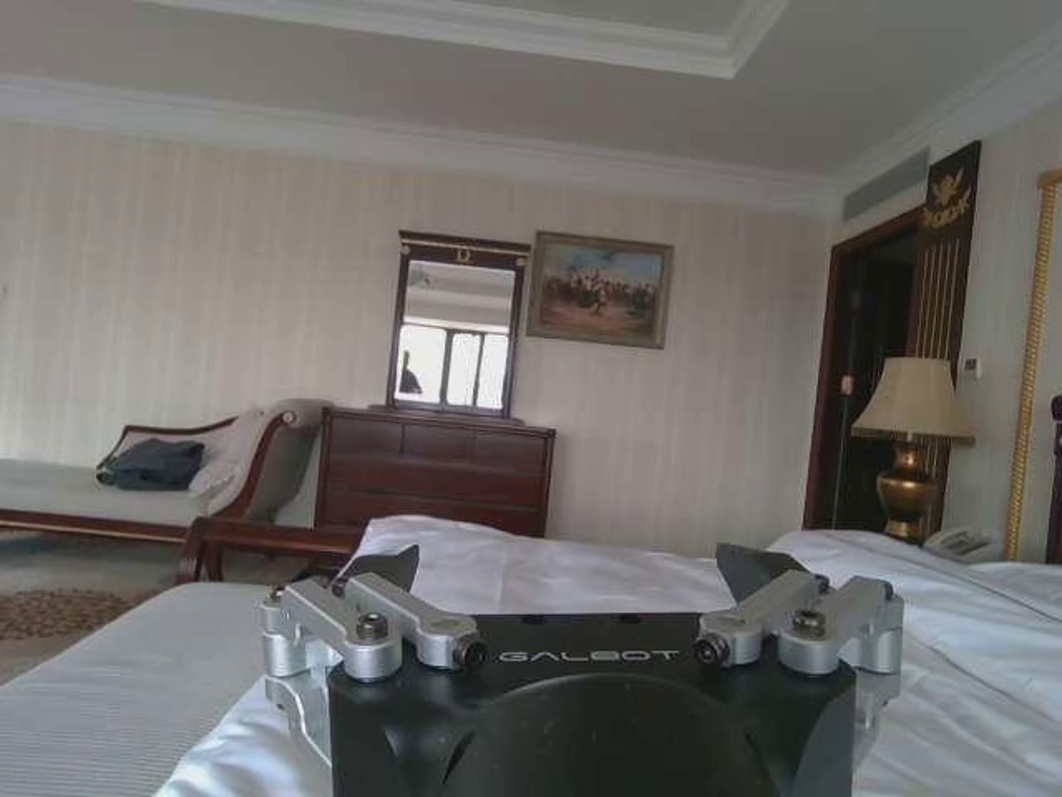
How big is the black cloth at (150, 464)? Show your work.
Real size ≈ 45.7 cm
Edges: (100, 464), (199, 464)
Size in the image = 199 - 100 = 99 px
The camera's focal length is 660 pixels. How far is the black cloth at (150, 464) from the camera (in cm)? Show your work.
Distance = focal length · real size / size in the image = 660 · 45.7 / 99 = 304.7 cm
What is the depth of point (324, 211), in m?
3.66
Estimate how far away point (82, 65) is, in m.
3.29
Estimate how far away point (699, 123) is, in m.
3.27
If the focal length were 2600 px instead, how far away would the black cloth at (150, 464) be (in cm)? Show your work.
Distance = focal length · real size / size in the image = 2600 · 45.7 / 99 = 1200.2 cm
